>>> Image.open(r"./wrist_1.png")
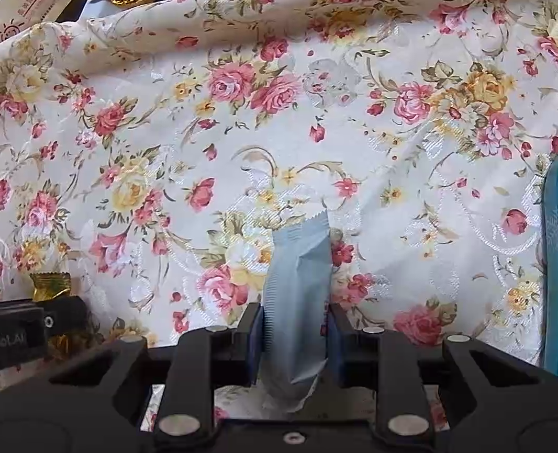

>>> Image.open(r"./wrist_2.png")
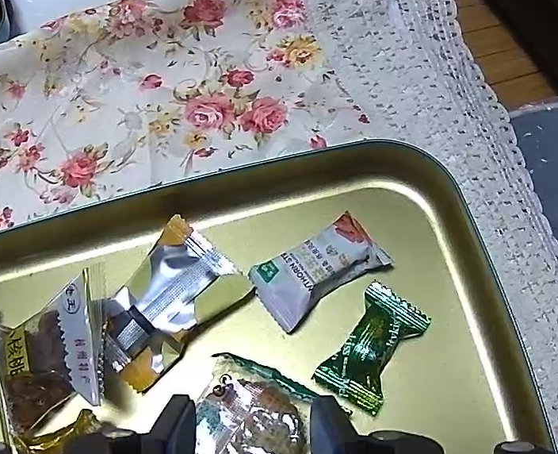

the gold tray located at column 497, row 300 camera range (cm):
25.6
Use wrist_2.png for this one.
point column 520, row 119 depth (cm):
39.7
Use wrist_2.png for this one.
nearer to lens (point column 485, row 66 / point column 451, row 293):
point column 451, row 293
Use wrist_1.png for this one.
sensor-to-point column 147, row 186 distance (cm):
21.1
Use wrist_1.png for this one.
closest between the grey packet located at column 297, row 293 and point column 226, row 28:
grey packet located at column 297, row 293
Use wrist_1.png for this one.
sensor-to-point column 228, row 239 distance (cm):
19.4
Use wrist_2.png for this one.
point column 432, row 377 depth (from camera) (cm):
26.7
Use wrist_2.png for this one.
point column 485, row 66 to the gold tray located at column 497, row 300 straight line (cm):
58.4
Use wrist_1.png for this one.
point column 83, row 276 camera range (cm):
20.7
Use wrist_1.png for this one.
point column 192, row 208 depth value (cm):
20.2
